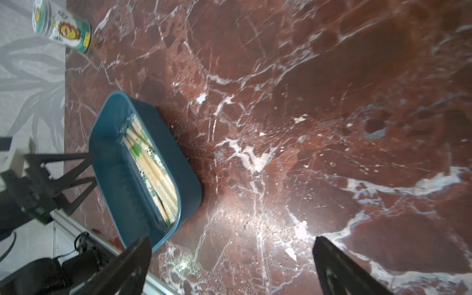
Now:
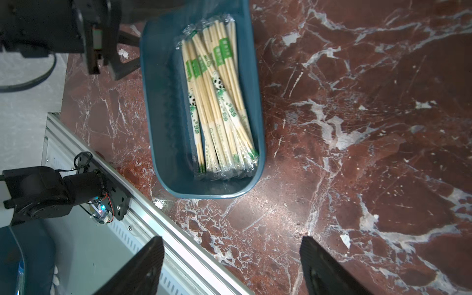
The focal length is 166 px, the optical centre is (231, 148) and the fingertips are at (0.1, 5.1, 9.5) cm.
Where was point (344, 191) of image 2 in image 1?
[274, 207]
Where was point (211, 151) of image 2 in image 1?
[165, 204]
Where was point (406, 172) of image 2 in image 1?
[310, 176]
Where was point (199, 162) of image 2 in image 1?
[164, 219]
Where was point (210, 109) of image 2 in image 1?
[154, 172]
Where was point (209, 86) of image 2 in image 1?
[147, 157]
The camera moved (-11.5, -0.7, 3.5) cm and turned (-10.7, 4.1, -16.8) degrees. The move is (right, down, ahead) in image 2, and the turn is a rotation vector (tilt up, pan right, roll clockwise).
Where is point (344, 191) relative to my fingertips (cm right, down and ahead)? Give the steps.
Same point in image 1: (274, 207)
Lens distortion: small
Without the rotation = (274, 207) rotated by (10.7, -4.1, 16.8) degrees = (247, 181)
Shift in x = 247 − 344 = -97 px
Pixels from centre = 247 − 231 = 16 px
Depth = (focal length × move right − pixels from centre × move ahead) / shift = (166 × (-11.5) − 16 × 3.5) / (-97) = (-1909 − 56) / (-97) = -1965 / (-97) = 20.3 cm
Right of the camera ≈ 13.8 cm
Down from the camera ≈ 4.9 cm
From the fingertips = (right, down, depth) − fingertips = (13.8, 4.9, 20.3) − (0.1, 5.1, 9.5) = (13.7, -0.2, 10.8) cm
Between the fingers? no
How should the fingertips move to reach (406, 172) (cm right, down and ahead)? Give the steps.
Same point in image 1: (310, 176)
Lens distortion: small
Without the rotation = (310, 176) rotated by (10.7, -4.1, 16.8) degrees = (288, 164)
Shift in x = 288 − 406 = -118 px
Pixels from centre = 288 − 231 = 57 px
Depth = (focal length × move right − pixels from centre × move ahead) / shift = (166 × (-11.5) − 57 × 3.5) / (-118) = (-1909 − 199.5) / (-118) = -2108.5 / (-118) = 17.9 cm
Right of the camera ≈ 19.0 cm
Down from the camera ≈ 2.5 cm
From the fingertips = (right, down, depth) − fingertips = (19.0, 2.5, 17.9) − (0.1, 5.1, 9.5) = (18.9, -2.6, 8.4) cm
Between the fingers? no
